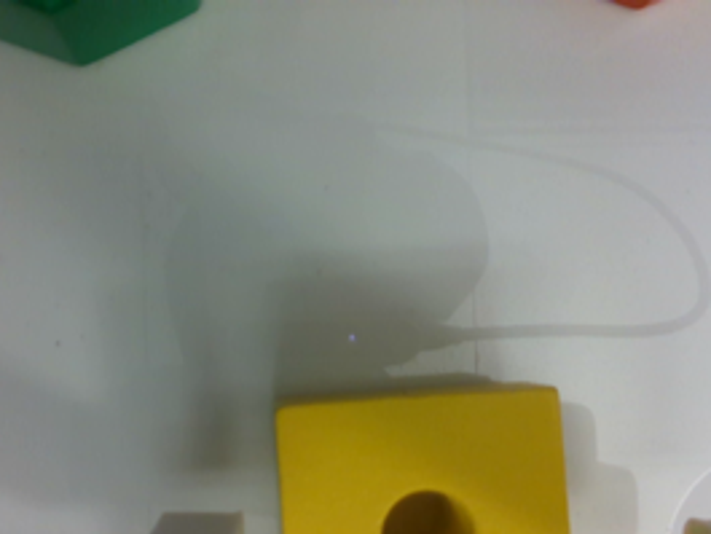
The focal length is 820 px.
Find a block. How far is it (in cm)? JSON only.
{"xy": [425, 503], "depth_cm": 16.4}
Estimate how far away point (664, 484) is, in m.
0.176
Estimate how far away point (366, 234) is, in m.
0.174
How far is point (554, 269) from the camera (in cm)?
17.6
